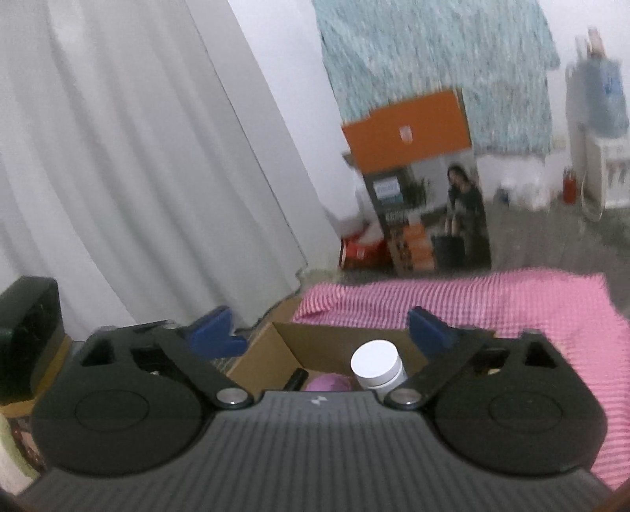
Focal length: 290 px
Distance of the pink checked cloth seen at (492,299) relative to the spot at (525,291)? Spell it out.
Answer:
six centimetres
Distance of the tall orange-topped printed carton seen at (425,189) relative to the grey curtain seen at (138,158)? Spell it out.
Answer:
one hundred twenty centimetres
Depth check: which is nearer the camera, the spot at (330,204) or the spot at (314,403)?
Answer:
the spot at (314,403)
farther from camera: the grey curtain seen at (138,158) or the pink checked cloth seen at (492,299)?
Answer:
the grey curtain
